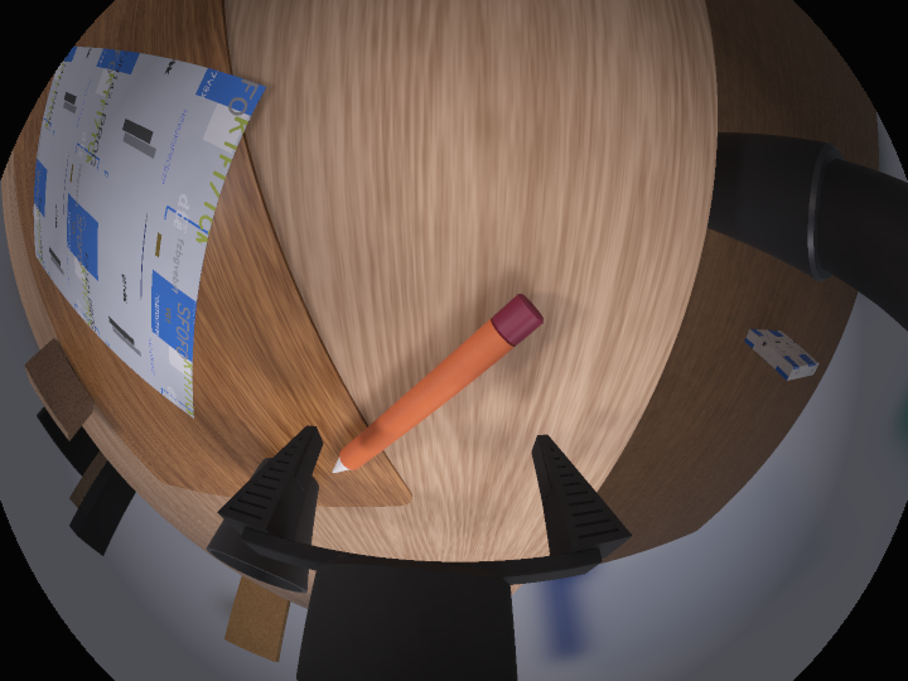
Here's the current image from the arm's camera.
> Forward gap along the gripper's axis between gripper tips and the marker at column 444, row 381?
7 mm
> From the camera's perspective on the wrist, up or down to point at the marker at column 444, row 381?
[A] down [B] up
B
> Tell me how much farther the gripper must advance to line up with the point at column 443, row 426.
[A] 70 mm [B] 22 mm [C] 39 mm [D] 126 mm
B
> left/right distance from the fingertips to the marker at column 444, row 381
right 9 mm
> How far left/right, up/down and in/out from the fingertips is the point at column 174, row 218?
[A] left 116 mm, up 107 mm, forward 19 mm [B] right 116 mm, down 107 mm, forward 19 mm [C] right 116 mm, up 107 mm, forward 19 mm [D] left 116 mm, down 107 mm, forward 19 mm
A
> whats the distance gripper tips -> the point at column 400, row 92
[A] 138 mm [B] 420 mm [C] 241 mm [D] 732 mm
A
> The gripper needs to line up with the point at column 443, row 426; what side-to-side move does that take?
right 7 mm
